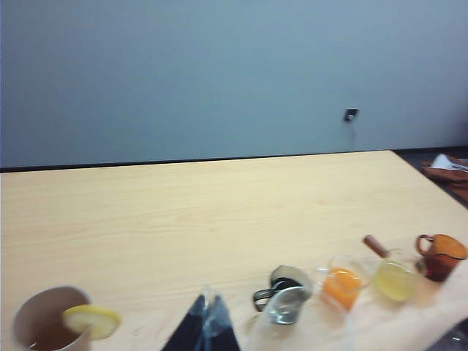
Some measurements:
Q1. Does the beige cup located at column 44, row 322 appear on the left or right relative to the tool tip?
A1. Left

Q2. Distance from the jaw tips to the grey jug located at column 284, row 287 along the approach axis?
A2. 259 millimeters

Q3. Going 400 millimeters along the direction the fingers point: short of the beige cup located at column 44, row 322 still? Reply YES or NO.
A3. NO

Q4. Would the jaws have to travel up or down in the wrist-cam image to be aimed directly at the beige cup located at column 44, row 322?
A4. Down

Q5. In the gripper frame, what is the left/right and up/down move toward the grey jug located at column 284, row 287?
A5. 67 millimeters right / 273 millimeters down

